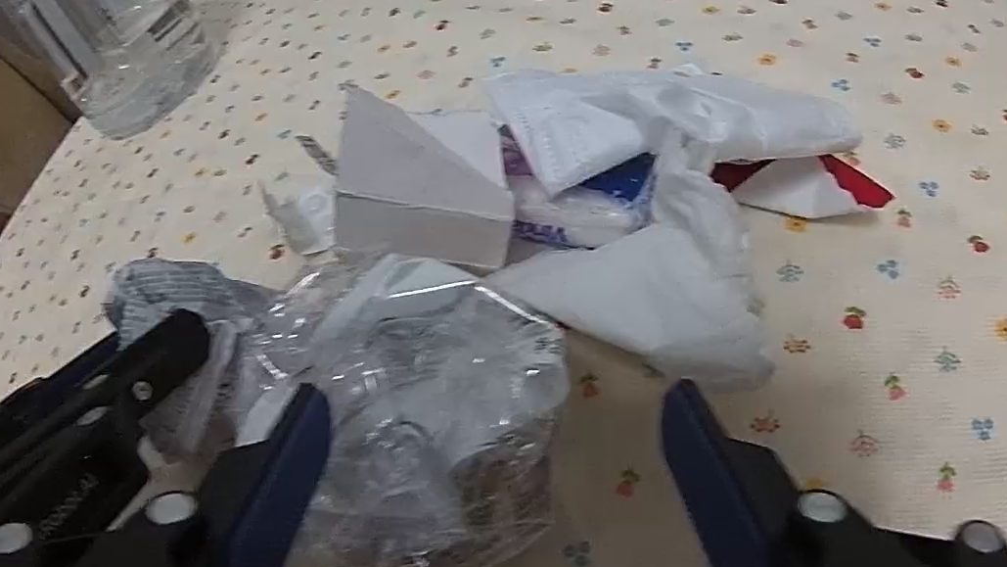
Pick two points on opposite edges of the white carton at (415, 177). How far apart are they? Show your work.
Real span ≈ 4.7 cm
Edges: (334, 164), (511, 193)
Apparent span = √((511 - 334)² + (193 - 164)²) = 179 px
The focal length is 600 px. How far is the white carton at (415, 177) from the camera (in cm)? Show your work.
Depth = focal length · real span / apparent span = 600 · 4.7 / 179 = 15.8 cm
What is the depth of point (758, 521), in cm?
7.2
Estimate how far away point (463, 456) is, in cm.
11.6
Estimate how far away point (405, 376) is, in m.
0.130
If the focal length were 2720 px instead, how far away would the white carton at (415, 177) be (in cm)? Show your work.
Depth = focal length · real span / apparent span = 2720 · 4.7 / 179 = 71.4 cm
